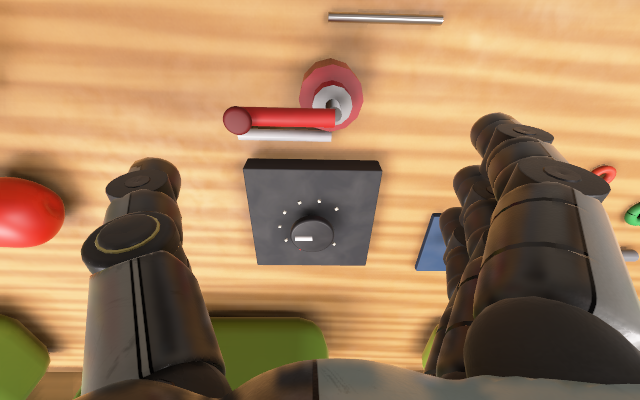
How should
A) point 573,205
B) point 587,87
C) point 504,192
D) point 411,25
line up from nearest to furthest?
point 573,205 → point 504,192 → point 411,25 → point 587,87

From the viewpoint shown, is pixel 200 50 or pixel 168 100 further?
pixel 168 100

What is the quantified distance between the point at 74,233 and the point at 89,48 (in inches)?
13.34

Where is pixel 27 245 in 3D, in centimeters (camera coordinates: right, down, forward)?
(-42.8, 6.7, 39.5)

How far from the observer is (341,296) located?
608 millimetres

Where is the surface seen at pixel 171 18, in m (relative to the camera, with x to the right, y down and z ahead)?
(-0.170, -0.208, 0.309)

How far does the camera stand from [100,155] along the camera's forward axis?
0.404 m

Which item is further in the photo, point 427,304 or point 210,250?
point 427,304

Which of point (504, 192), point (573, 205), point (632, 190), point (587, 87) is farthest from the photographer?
point (632, 190)

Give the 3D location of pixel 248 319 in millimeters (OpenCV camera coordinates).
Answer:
(-161, 269, 609)

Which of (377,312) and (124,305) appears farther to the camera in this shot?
(377,312)

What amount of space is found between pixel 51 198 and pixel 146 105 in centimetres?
22.4

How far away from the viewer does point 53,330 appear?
0.668m

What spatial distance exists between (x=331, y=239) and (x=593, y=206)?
358 millimetres

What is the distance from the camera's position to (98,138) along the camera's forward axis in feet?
1.276

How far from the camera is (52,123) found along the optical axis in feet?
1.233

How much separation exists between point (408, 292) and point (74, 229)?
2.189 feet

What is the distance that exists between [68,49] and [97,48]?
0.115 ft

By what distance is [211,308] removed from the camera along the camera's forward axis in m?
0.626

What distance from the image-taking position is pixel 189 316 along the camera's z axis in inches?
2.92

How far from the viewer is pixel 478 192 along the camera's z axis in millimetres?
131

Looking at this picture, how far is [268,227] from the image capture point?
1.455 feet

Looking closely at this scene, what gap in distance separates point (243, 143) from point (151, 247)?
0.327 m
